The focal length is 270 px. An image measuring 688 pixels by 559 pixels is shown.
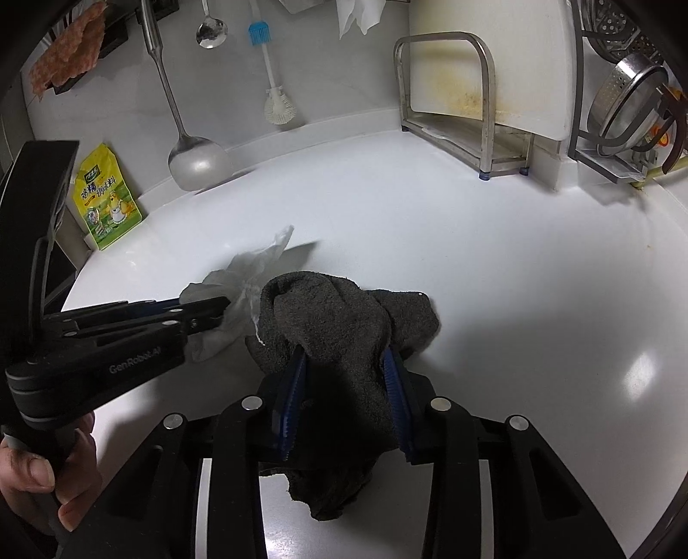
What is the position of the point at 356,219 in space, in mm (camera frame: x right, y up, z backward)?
(10, 65, -226)

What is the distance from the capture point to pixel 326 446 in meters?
0.092

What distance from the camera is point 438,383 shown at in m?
0.124

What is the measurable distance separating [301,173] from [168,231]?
0.652 feet

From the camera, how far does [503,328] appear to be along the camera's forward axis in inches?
5.35

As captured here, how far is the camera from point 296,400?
0.272 feet

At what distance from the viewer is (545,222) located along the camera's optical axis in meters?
0.189

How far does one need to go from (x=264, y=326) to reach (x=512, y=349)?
0.446 ft

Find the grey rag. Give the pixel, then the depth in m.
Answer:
(339, 326), 0.123 m

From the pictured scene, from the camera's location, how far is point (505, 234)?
186 mm

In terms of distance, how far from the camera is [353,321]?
4.94 inches

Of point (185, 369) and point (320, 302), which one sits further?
point (185, 369)

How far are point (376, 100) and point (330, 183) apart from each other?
22.0cm

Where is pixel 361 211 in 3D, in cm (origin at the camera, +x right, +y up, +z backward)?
(1.4, 7.4, -23.3)

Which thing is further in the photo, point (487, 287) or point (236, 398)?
point (487, 287)

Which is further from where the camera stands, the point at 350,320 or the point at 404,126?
the point at 404,126

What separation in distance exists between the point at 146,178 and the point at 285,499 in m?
0.495

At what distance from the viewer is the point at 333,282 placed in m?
0.137
